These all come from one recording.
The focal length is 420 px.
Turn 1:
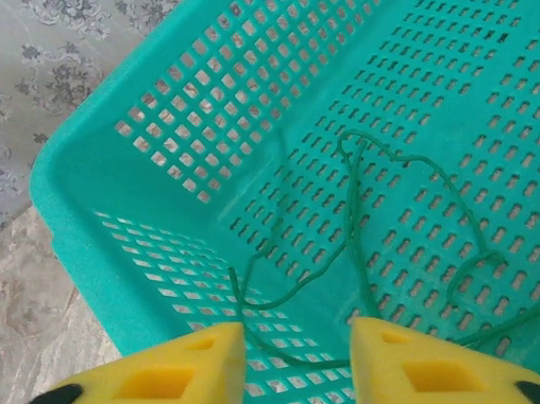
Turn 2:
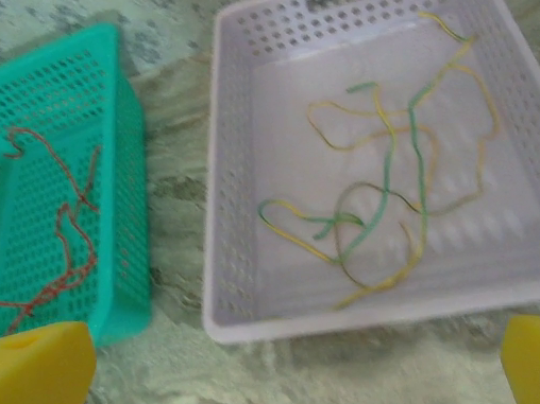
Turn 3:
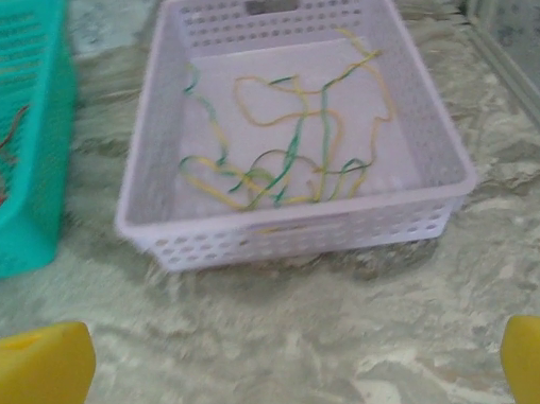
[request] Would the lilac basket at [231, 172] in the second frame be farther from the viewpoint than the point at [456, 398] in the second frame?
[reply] yes
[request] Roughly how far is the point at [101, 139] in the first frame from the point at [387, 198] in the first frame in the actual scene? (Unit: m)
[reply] About 0.161 metres, straight-line.
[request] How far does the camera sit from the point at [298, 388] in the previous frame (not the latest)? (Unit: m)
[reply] About 0.317 metres.
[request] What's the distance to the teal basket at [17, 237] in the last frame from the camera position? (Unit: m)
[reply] Looks like 0.324 metres.
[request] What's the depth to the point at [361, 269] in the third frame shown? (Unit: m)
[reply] Approximately 0.339 metres.
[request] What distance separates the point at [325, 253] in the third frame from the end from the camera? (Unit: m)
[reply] Looks like 0.238 metres.
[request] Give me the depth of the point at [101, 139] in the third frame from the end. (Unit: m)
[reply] Somewhere near 0.224 metres.
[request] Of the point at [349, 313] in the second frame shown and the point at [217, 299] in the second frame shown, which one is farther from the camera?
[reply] Farther: the point at [217, 299] in the second frame shown
